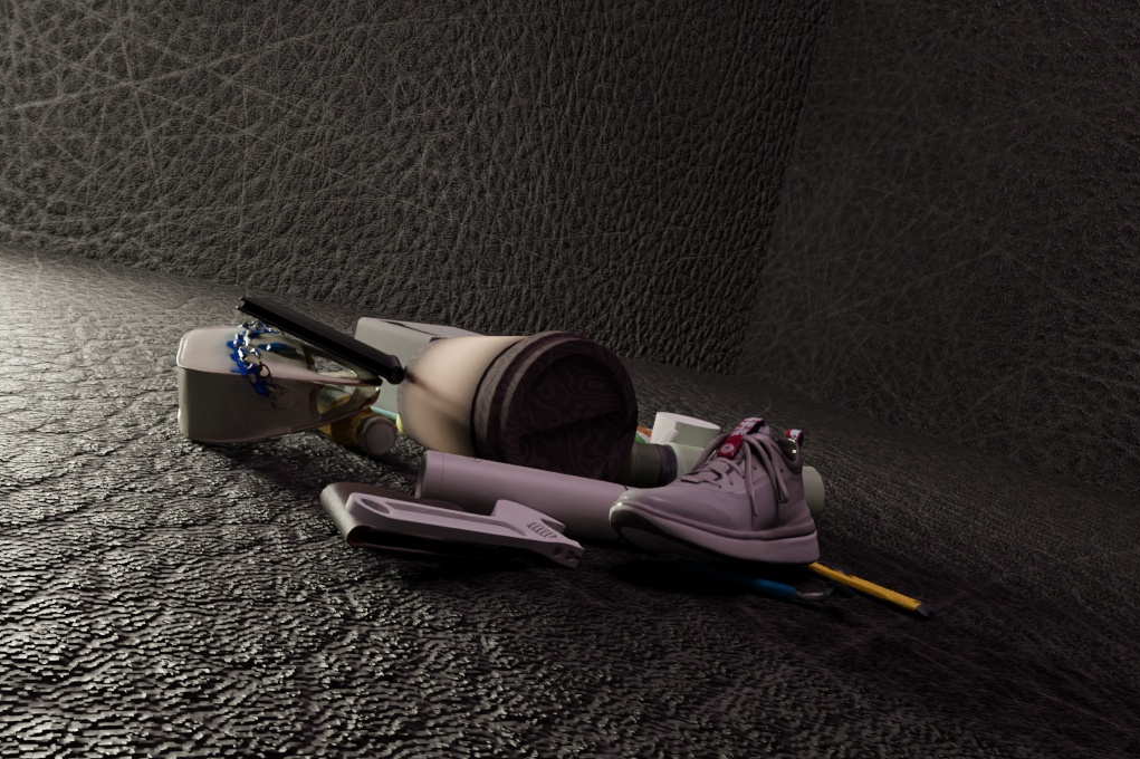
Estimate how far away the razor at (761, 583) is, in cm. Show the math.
Edge pixels: (688, 567), (834, 593)
Real size across the view ≈ 12.3 cm
Apparent size = sqrt((834 - 688)^2 + (593 - 567)^2) = 148 px
Focal length ≈ 1020 px
Distance = focal length * real size / apparent size = 1020 * 12.3 / 148 = 84.8 cm
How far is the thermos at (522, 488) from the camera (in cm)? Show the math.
Edge pixels: (416, 478), (610, 514)
Real size across the view ≈ 17.3 cm
Apparent size = sqrt((610 - 416)^2 + (514 - 478)^2) = 197 px
Distance = focal length * real size / apparent size = 1020 * 17.3 / 197 = 89.6 cm
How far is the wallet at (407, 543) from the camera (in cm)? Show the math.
Edge pixels: (330, 519), (507, 550)
Real size across the view ≈ 13.8 cm
Apparent size = sqrt((507 - 330)^2 + (550 - 519)^2) = 180 px
Distance = focal length * real size / apparent size = 1020 * 13.8 / 180 = 78.2 cm
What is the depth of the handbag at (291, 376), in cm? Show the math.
Edge pixels: (177, 404), (379, 379)
Real size across the view ≈ 20.2 cm
Apparent size = sqrt((379 - 177)^2 + (404 - 379)^2) = 204 px
Distance = focal length * real size / apparent size = 1020 * 20.2 / 204 = 101.0 cm
